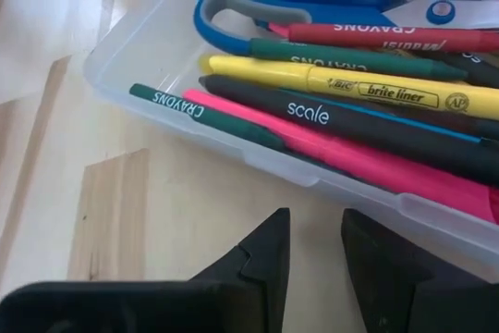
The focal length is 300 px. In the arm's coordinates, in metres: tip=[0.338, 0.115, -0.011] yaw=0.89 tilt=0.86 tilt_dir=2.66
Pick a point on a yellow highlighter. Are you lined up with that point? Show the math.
Yellow highlighter: pixel (369, 91)
Where the gripper would land if it went straight down: (320, 224)
Offset right in the image ≈ 0.022 m
Offset up in the image ≈ 0.035 m
Image right, in the arm's axes = (cos(yaw), sin(yaw)) = (cos(0.89), sin(0.89)) = (0.629, 0.777)
Image up, in the arm's axes = (-sin(yaw), cos(yaw)) = (-0.777, 0.629)
Move = offset right · image right + offset up · image up = 0.022 · (0.629, 0.777) + 0.035 · (-0.777, 0.629) = (-0.013, 0.039) m
New position = tip + move = (0.338, 0.115) + (-0.013, 0.039) = (0.325, 0.154) m
Distance to move = √((-0.013)² + 0.039²) = 0.041 m
Lined up (within 0.02 m)? 0.041 ≥ 0.02, so no
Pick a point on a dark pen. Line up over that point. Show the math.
Dark pen: pixel (364, 129)
Where the gripper would land if it went straight down: (320, 224)
Offset right in the image ≈ 0.019 m
Offset up in the image ≈ 0.021 m
Image right, in the arm's axes = (cos(yaw), sin(yaw)) = (cos(0.89), sin(0.89)) = (0.629, 0.777)
Image up, in the arm's axes = (-sin(yaw), cos(yaw)) = (-0.777, 0.629)
Move = offset right · image right + offset up · image up = 0.019 · (0.629, 0.777) + 0.021 · (-0.777, 0.629) = (-0.004, 0.028) m
New position = tip + move = (0.338, 0.115) + (-0.004, 0.028) = (0.334, 0.143) m
Distance to move = √((-0.004)² + 0.028²) = 0.028 m
Lined up to begin with (within 0.02 m)? 0.028 ≥ 0.02, so no
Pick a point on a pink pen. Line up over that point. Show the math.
Pink pen: pixel (364, 162)
Where the gripper would land if it went straight down: (320, 224)
Offset right in the image ≈ 0.018 m
Offset up in the image ≈ 0.012 m
Image right, in the arm's axes = (cos(yaw), sin(yaw)) = (cos(0.89), sin(0.89)) = (0.629, 0.777)
Image up, in the arm's axes = (-sin(yaw), cos(yaw)) = (-0.777, 0.629)
Move = offset right · image right + offset up · image up = 0.018 · (0.629, 0.777) + 0.012 · (-0.777, 0.629) = (0.002, 0.022) m
New position = tip + move = (0.338, 0.115) + (0.002, 0.022) = (0.340, 0.137) m
Distance to move = √(0.002² + 0.022²) = 0.022 m
Lined up to begin with (within 0.02 m)? 0.022 ≥ 0.02, so no
